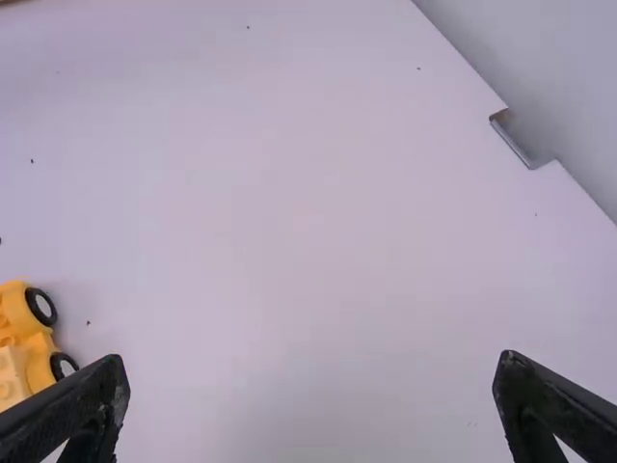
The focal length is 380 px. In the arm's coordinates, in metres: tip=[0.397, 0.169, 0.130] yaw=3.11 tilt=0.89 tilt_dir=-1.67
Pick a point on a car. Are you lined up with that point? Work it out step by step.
Car: pixel (33, 364)
Where the gripper would land if lowered vertically: (291, 395)
Offset right in the image ≈ -0.152 m
Offset up in the image ≈ 0.015 m
Image right, in the arm's axes = (cos(yaw), sin(yaw)) = (cos(3.11), sin(3.11)) = (-1.000, 0.032)
Image up, in the arm's axes = (-sin(yaw), cos(yaw)) = (-0.032, -1.000)
Move = offset right * image right + offset up * image up = -0.152 * (-1.000, 0.032) + 0.015 * (-0.032, -1.000) = (0.152, -0.020) m
New position = tip + move = (0.397, 0.169) + (0.152, -0.020) = (0.549, 0.149) m
Distance to move = sqrt(0.152^2 + (-0.020)^2) = 0.153 m
Lined up (within 0.02 m)? 0.153 >= 0.02, so no
